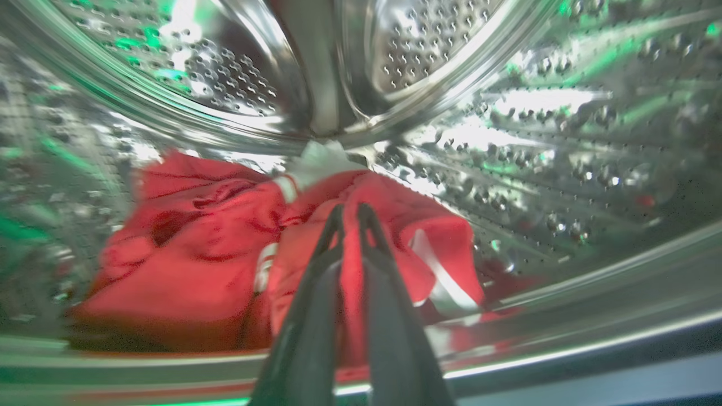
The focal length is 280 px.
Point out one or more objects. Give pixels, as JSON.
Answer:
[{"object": "clothes", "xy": [192, 260]}]

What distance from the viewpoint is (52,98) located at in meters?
0.23

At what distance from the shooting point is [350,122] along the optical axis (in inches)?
14.75

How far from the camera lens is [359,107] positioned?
0.37 meters
